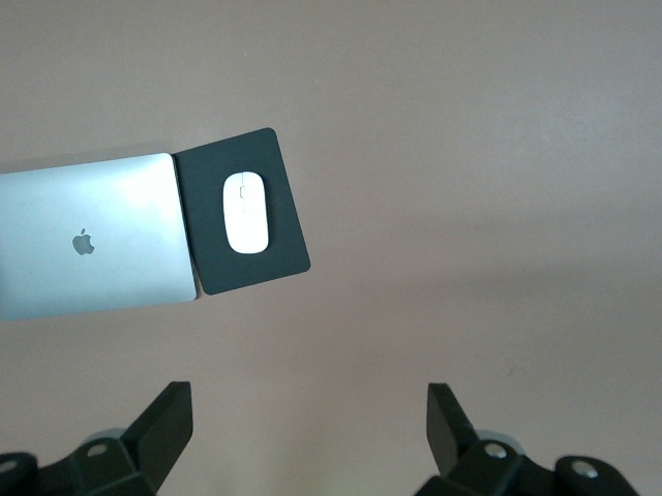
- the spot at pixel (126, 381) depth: 61.2 centimetres.
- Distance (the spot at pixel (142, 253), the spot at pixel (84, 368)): 21.1 centimetres.
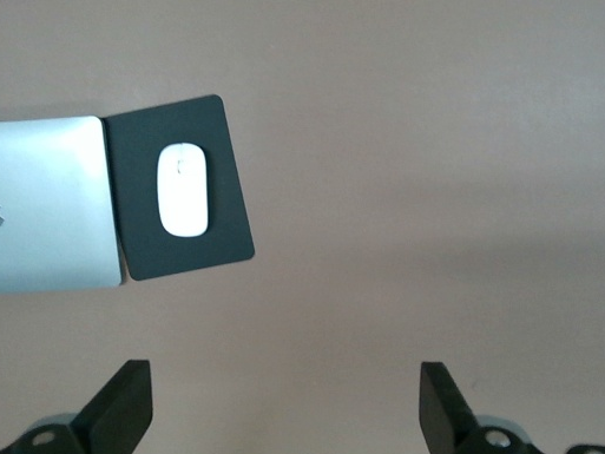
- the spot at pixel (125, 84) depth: 54.9 centimetres.
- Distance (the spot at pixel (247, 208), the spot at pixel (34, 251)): 27.0 centimetres.
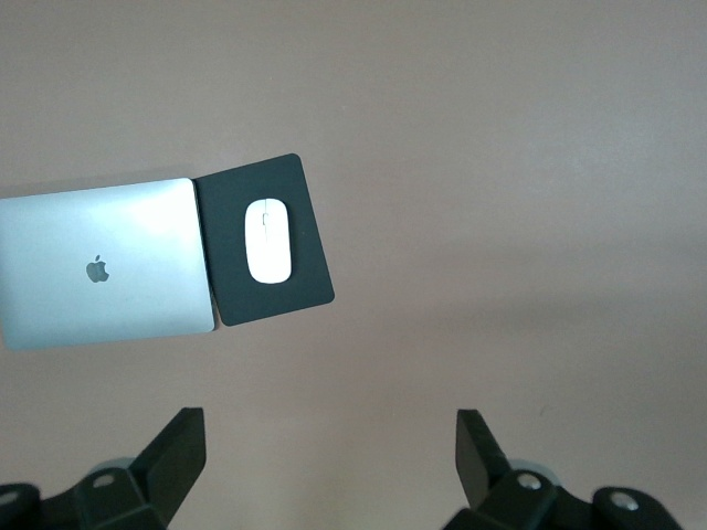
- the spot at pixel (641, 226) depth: 57.6 centimetres.
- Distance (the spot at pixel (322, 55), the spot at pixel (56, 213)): 41.4 centimetres.
